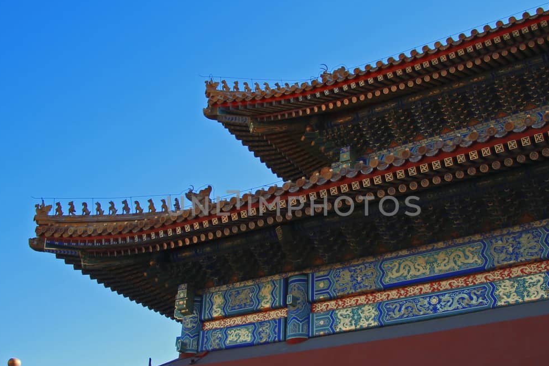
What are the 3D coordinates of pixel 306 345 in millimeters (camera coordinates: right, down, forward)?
(377, 1919, 8104)

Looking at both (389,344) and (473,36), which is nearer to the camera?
(389,344)

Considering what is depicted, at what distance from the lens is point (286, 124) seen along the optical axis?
10679 mm

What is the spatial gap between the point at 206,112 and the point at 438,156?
191 inches

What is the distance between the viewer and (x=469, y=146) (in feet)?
22.4

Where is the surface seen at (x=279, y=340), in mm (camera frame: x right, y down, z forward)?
(61, 1934, 8432)

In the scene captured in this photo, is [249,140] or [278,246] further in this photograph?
[249,140]

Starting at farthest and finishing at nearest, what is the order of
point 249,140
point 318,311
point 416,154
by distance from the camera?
point 249,140 > point 318,311 > point 416,154

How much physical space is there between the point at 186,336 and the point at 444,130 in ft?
15.3

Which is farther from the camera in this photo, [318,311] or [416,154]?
[318,311]

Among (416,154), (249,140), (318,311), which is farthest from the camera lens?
(249,140)

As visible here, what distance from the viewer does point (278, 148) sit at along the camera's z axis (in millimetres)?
11258

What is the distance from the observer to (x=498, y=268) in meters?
7.43

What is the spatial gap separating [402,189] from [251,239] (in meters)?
2.20

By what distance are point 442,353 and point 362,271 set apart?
156 centimetres

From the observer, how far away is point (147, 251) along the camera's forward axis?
29.4 ft

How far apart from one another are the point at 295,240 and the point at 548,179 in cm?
302

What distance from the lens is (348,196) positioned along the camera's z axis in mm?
7637

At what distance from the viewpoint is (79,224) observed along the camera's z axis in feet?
30.6

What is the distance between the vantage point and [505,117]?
9.65 m

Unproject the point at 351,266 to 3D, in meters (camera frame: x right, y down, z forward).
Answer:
(0.94, 1.01, 8.37)

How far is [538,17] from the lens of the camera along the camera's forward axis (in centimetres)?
884

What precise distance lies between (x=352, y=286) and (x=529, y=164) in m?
2.51
